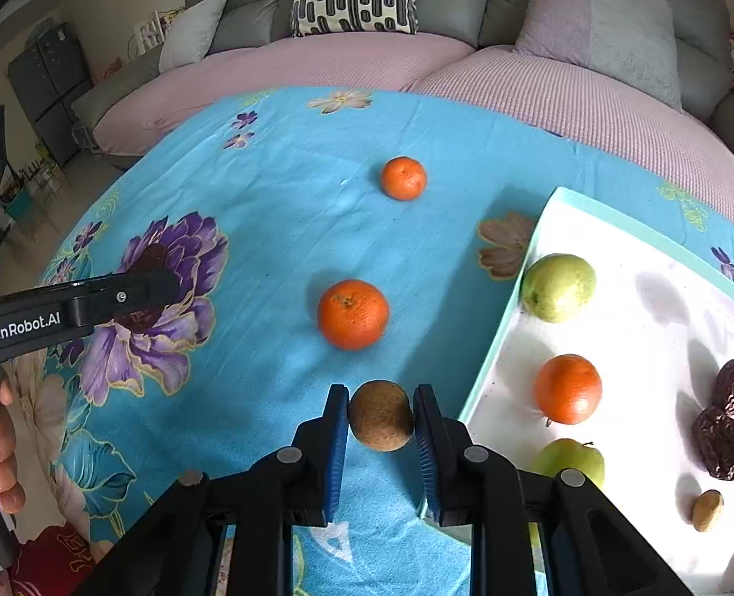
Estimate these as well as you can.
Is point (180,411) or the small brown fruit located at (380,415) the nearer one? the small brown fruit located at (380,415)
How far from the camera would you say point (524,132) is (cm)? ~29 centimeters
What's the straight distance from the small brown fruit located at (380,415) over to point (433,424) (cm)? ~2 centimeters
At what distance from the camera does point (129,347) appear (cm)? ~20 centimeters
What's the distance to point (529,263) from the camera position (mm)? ~170 millimeters
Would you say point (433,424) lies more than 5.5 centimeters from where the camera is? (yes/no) yes
